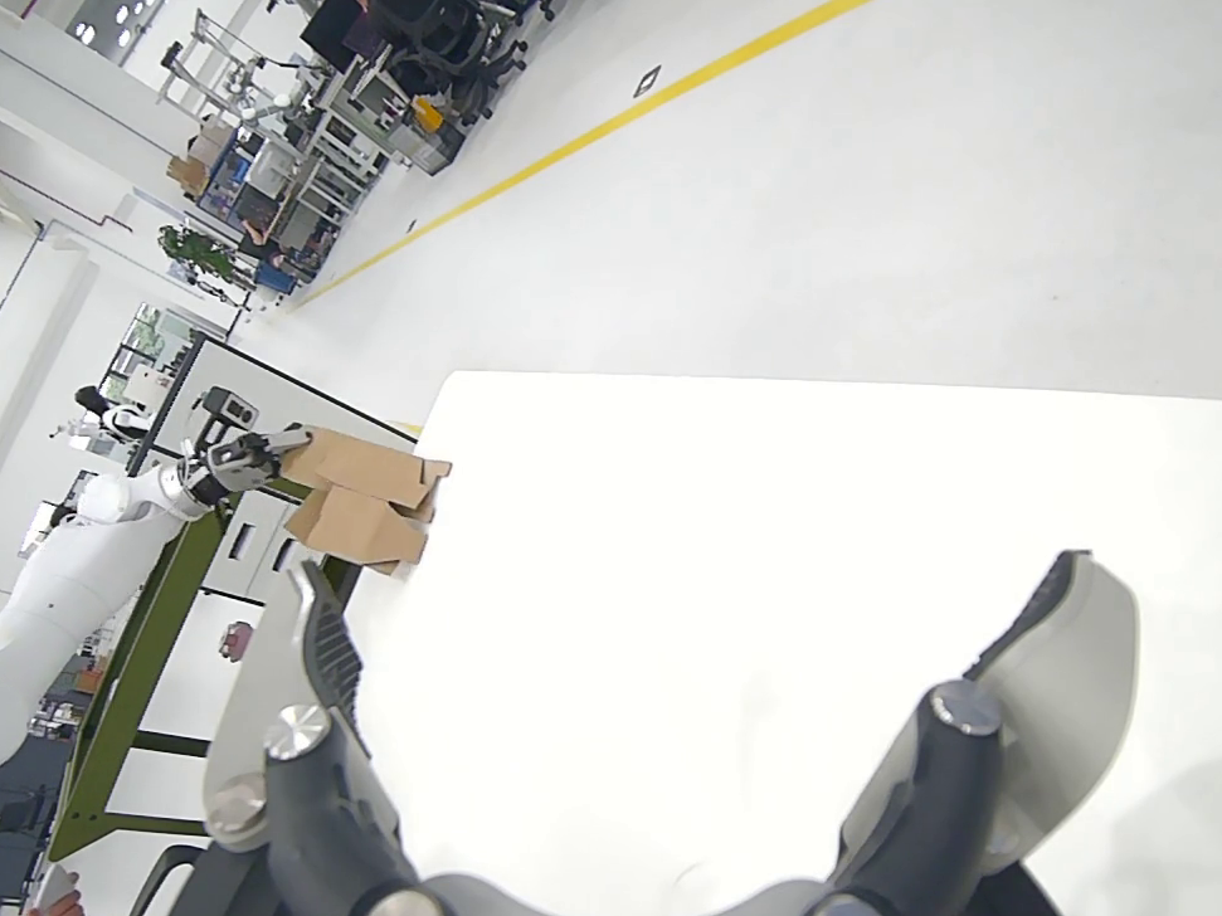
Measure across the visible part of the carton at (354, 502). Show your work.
Actual size ≈ 14.5 cm
Endpoints: (337, 557), (373, 443)
Apparent size = √((373 - 337)² + (557 - 443)²) = 120 px
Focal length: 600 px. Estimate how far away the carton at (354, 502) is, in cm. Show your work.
Distance = focal length · actual size / apparent size = 600 · 14.5 / 120 = 72.5 cm
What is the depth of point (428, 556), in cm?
69.2
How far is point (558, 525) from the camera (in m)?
0.526
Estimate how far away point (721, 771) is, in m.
0.331
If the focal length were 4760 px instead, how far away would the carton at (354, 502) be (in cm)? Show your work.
Distance = focal length · actual size / apparent size = 4760 · 14.5 / 120 = 575.2 cm
